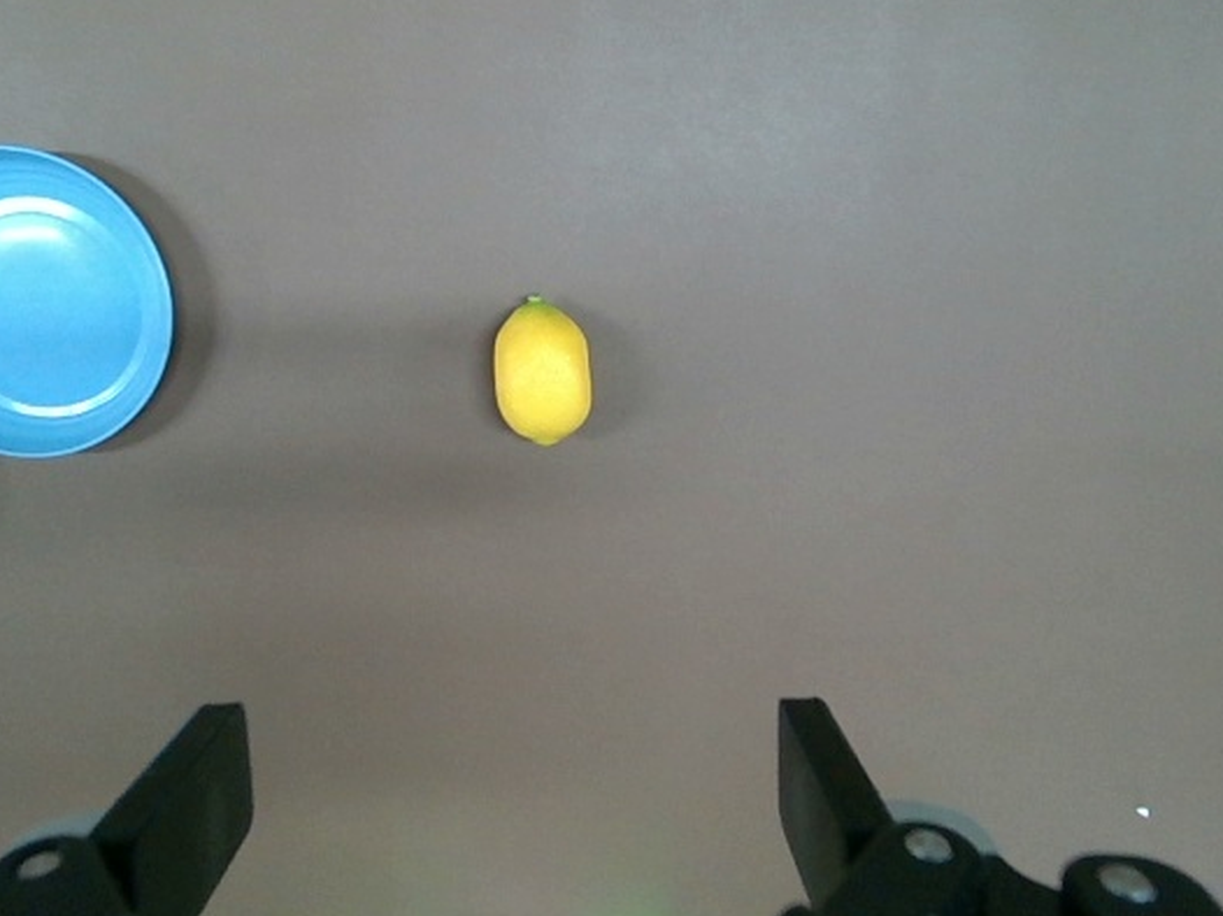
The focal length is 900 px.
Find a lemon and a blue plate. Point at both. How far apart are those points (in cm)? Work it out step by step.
Lemon: at (540, 373), depth ≈ 53.9 cm
Blue plate: at (15, 298), depth ≈ 58.7 cm
Offset across the image ≈ 35.1 cm
Depth offset = 58.7 - 53.9 = 4.8 cm
Total distance = √(offset across the image² + depth offset²) = √(35.1² + 4.8²) = 35.4 cm
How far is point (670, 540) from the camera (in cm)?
61.6
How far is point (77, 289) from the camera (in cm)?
58.6
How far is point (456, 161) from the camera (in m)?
0.570
